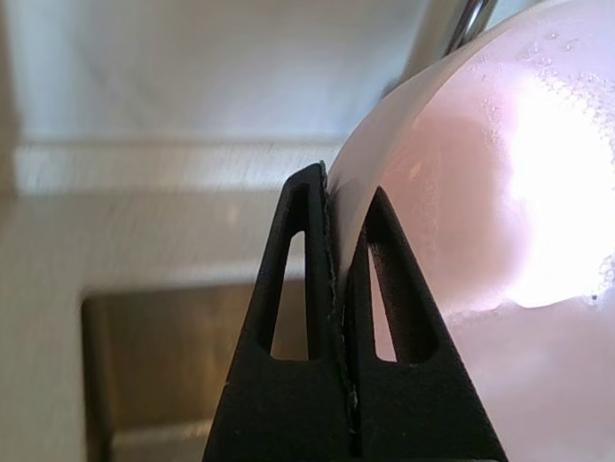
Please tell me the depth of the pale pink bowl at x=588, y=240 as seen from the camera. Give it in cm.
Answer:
It's roughly 17.3 cm from the lens.
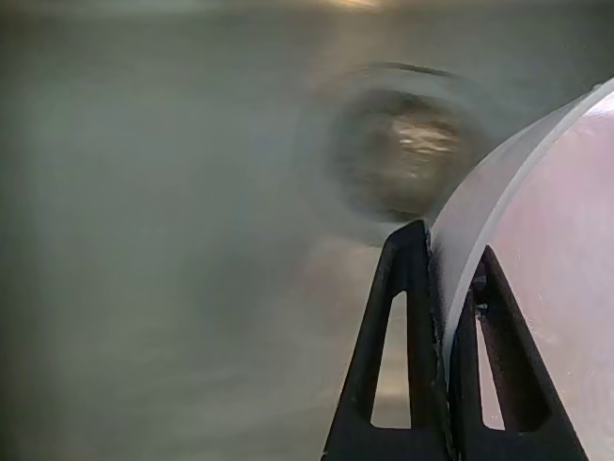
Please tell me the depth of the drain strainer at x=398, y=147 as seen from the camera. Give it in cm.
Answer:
It's roughly 38.7 cm from the lens.
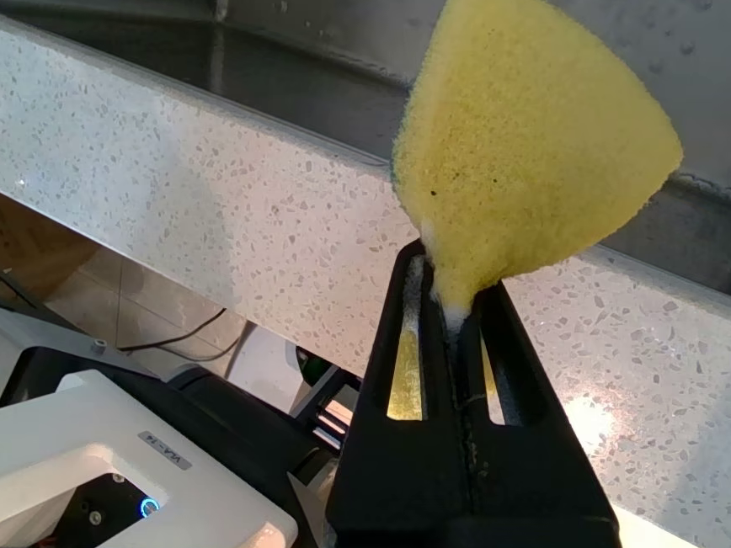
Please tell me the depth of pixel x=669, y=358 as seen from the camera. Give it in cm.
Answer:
It's roughly 20.5 cm from the lens.
